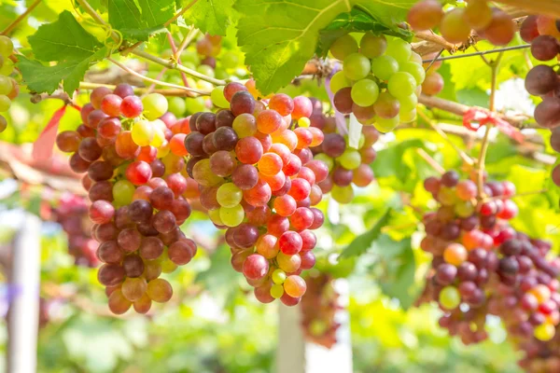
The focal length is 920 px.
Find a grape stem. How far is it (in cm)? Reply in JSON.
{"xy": [486, 135], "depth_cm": 98.2}
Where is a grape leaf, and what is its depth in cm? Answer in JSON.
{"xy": [57, 73], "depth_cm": 74.7}
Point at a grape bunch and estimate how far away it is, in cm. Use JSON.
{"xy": [133, 192], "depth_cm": 78.9}
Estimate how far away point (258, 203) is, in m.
0.69
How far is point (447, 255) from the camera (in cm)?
103.7
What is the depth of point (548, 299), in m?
1.15
